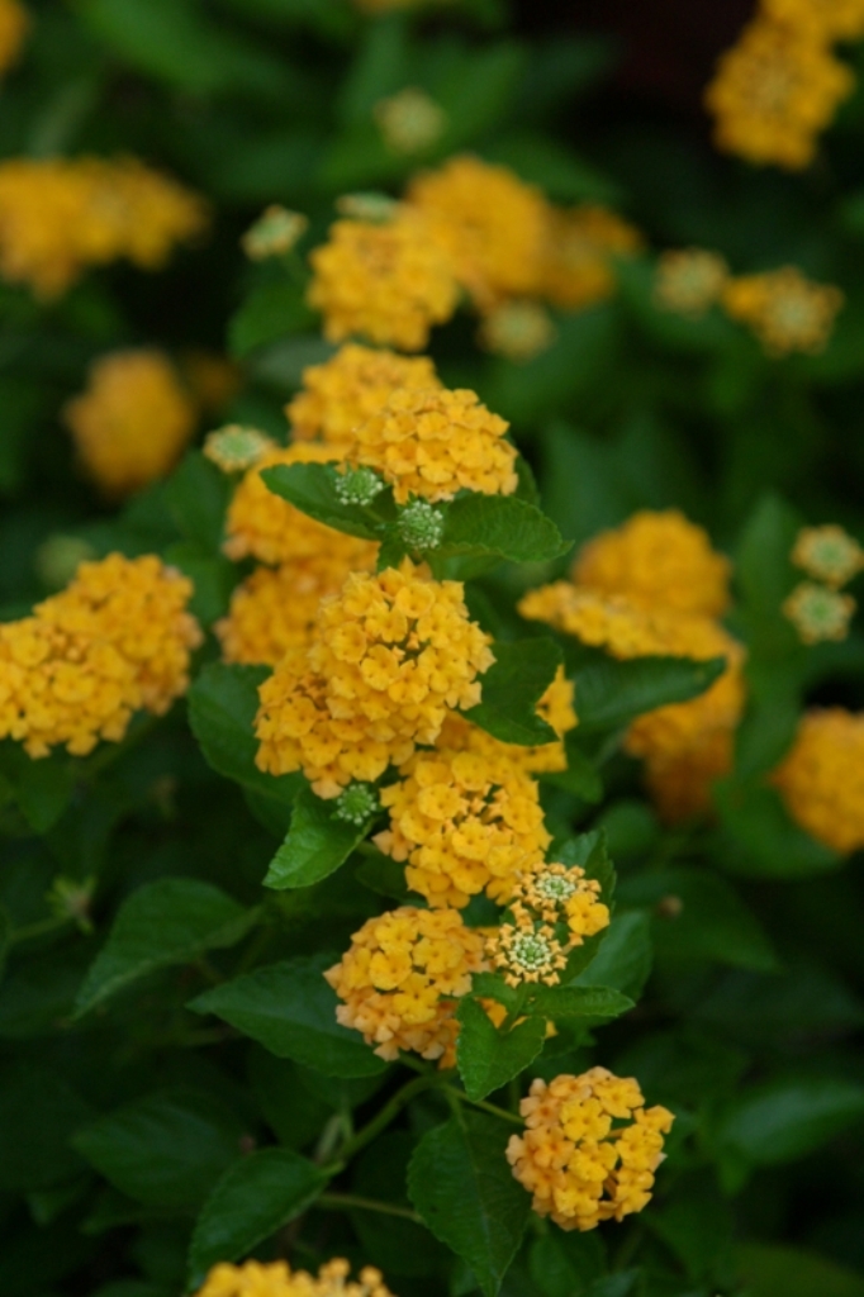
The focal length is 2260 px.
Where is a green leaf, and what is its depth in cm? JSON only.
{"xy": [293, 1017], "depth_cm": 42.2}
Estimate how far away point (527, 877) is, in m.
0.404
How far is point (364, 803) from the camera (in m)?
0.412
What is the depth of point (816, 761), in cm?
53.6
